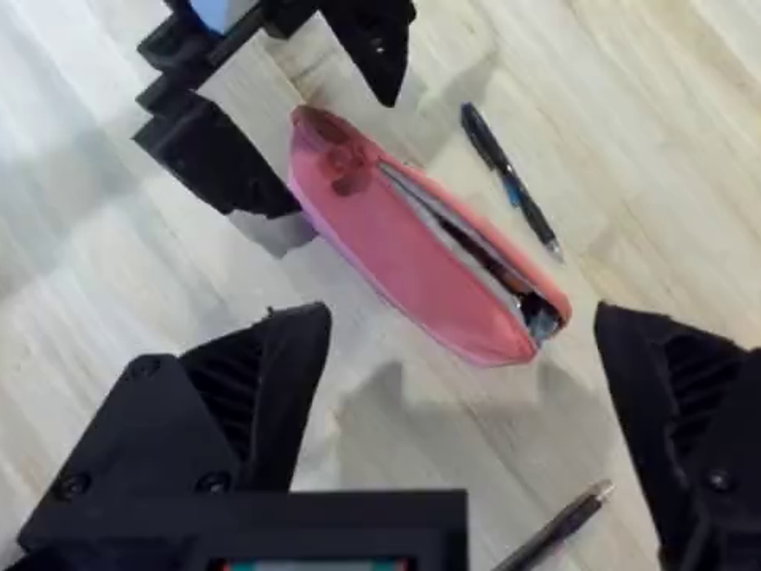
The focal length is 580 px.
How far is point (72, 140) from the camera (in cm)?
43.5
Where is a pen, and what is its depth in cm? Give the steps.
Pixel: (478, 132)
Edge pixels: (462, 107), (557, 257)
Apparent span = sqrt((557 - 462)^2 + (257 - 107)^2) = 178 px
Actual span ≈ 14.0 cm
Distance from the camera = focal length * actual span / apparent span = 580 * 14.0 / 178 = 45.6 cm
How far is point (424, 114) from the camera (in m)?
0.462
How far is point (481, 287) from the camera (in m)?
0.365
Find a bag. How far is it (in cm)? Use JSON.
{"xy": [446, 268], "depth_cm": 37.1}
